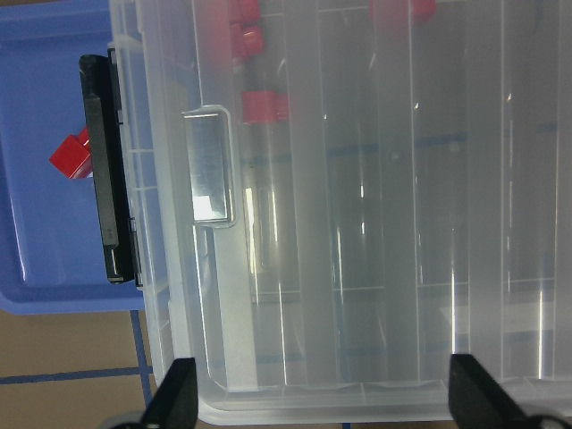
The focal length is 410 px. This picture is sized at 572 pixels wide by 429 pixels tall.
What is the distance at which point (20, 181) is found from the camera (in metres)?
0.475

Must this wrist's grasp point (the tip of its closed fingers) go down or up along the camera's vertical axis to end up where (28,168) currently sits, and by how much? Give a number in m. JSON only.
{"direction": "up", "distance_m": 0.112}

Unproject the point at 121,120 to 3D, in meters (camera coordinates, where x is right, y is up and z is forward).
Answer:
(-0.121, 0.069, 0.299)

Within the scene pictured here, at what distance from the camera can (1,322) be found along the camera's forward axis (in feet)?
1.642

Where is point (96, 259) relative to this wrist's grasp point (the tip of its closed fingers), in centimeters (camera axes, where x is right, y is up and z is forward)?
(-23.7, 0.7, 32.3)

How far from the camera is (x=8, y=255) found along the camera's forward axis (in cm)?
47.8

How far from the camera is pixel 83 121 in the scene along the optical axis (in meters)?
0.463

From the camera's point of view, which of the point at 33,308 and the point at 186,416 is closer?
the point at 186,416

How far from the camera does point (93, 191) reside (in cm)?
47.3

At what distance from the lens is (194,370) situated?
0.467 ft

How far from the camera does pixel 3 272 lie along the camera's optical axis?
1.555 feet

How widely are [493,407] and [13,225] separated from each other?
1.732ft

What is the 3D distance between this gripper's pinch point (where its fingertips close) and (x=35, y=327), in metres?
0.471

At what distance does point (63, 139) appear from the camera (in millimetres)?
466

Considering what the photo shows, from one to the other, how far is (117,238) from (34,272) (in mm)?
247

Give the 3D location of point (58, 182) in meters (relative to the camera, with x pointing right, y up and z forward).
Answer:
(-0.263, 0.038, 0.473)

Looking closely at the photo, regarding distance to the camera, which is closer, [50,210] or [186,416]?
[186,416]

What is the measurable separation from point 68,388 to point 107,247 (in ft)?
0.976

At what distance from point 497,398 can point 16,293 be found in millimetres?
522

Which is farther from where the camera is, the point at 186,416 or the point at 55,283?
the point at 55,283

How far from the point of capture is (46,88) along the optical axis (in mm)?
459

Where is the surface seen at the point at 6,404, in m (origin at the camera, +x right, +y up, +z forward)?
(-0.354, -0.236, 0.517)

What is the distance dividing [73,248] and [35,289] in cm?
6.9

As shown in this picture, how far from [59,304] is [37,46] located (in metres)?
0.287

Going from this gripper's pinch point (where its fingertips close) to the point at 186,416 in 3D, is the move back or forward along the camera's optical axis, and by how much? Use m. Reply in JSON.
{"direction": "back", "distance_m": 0.029}
